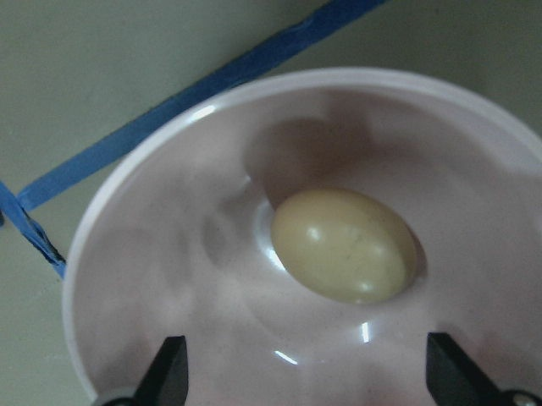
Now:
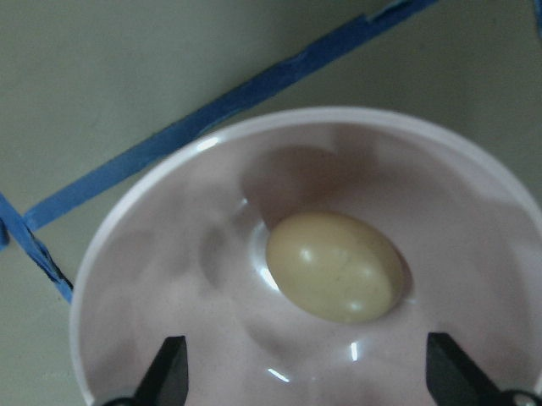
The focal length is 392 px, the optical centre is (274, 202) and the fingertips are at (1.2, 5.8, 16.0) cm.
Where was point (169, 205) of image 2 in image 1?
[170, 183]
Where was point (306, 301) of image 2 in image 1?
[313, 281]
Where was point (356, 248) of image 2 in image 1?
[367, 225]
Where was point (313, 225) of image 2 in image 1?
[321, 201]
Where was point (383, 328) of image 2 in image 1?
[395, 309]
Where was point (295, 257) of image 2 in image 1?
[302, 236]
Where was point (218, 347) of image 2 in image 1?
[222, 329]
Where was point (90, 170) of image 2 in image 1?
[85, 147]
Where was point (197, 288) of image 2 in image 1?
[200, 268]
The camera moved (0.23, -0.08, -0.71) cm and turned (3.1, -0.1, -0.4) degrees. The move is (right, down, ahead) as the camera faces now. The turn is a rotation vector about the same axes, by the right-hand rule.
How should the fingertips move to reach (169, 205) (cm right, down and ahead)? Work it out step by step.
Match in image 1: (170, 183)
Lens distortion: small
With the camera's turn undone = (170, 183) rotated by (-3.1, 0.1, 0.4) degrees = (171, 204)
Disparity in x = 171 - 169 = 2 px, too small to triangulate
Depth: about 15.5 cm
Right of the camera = (x - centre x) * depth / focal length = (169 - 274) * 15.5 / 392 = -4.2 cm
Down from the camera = (y - centre y) * depth / focal length = (205 - 202) * 15.5 / 392 = 0.1 cm
From the fingertips = (right, down, depth) - fingertips = (-4.2, 0.1, 15.5) - (1.2, 5.8, 16.0) = (-5.4, -5.7, -0.5) cm
Between the fingers? no
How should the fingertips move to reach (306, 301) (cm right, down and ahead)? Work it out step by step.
Match in image 1: (313, 281)
Lens distortion: small
With the camera's turn undone = (313, 281) rotated by (-3.1, 0.1, 0.4) degrees = (314, 304)
Disparity in x = 314 - 306 = 8 px, too small to triangulate
Depth: about 16.4 cm
Right of the camera = (x - centre x) * depth / focal length = (306 - 274) * 16.4 / 392 = 1.3 cm
Down from the camera = (y - centre y) * depth / focal length = (301 - 202) * 16.4 / 392 = 4.1 cm
From the fingertips = (right, down, depth) - fingertips = (1.3, 4.1, 16.4) - (1.2, 5.8, 16.0) = (0.1, -1.7, 0.4) cm
Between the fingers? maybe
